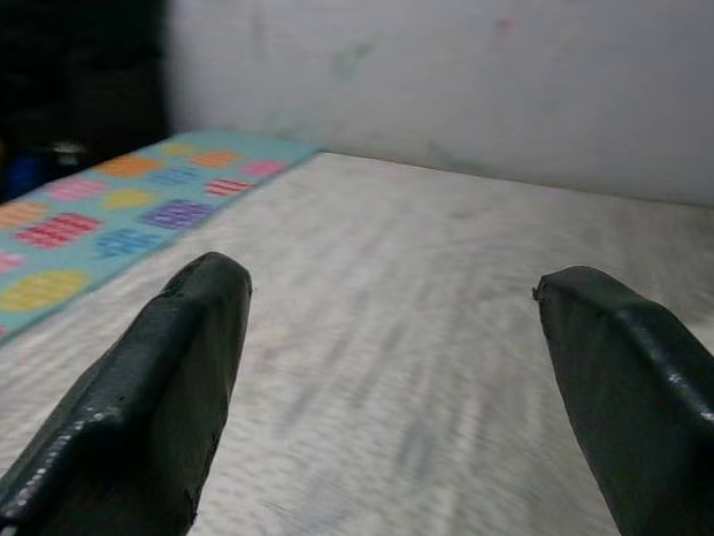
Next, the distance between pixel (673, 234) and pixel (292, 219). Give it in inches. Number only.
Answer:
32.9
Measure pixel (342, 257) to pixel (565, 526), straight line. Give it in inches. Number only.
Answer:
22.5
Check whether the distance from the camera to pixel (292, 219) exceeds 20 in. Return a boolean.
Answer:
True
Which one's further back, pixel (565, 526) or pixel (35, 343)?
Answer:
pixel (35, 343)
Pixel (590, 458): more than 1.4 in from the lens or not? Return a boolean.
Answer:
True
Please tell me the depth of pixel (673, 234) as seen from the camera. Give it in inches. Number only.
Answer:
39.9
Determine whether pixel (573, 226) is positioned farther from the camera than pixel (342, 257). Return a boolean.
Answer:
True
